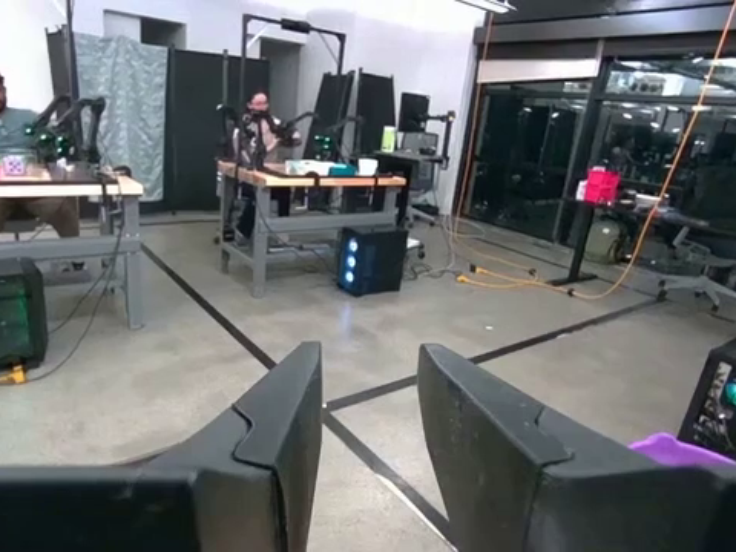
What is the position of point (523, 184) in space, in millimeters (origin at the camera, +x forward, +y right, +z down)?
(5899, 1787, -1054)

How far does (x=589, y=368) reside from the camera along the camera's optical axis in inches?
119.24

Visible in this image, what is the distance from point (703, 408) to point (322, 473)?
1703mm

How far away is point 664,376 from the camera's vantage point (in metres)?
3.029

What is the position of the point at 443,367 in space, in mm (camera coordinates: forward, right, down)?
(93, 14, 17)

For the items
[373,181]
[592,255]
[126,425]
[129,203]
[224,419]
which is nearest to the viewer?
[224,419]

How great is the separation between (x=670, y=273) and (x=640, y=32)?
2242mm

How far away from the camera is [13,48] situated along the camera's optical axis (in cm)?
435.6

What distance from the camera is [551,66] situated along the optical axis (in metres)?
5.458

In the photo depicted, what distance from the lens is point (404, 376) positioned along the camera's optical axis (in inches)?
105.83

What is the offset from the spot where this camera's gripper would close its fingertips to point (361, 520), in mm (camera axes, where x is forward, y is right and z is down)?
(1563, -27, 810)

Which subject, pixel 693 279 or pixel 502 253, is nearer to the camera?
pixel 693 279

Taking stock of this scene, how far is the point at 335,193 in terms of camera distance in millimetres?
4024

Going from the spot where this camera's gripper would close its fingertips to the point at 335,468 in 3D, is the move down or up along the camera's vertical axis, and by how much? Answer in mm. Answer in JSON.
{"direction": "down", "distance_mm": 725}

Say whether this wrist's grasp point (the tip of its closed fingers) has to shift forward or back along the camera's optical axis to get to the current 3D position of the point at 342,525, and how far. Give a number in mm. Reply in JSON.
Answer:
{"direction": "forward", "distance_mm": 1531}

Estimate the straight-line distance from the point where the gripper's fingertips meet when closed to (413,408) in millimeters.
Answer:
2367

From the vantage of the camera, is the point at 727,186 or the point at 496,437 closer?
the point at 496,437

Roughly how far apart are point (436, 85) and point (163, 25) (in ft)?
10.246

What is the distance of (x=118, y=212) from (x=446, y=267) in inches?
115.24

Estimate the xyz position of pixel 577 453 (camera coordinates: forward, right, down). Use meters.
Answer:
(0.063, 0.026, 0.022)

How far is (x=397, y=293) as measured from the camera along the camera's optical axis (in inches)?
153.96

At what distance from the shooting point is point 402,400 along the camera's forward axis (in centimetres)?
243.5

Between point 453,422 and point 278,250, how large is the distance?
4241 millimetres

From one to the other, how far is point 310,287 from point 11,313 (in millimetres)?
2081

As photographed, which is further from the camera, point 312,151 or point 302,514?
point 312,151

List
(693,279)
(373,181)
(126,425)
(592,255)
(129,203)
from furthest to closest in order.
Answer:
1. (592,255)
2. (693,279)
3. (373,181)
4. (129,203)
5. (126,425)

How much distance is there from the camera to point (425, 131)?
16.520ft
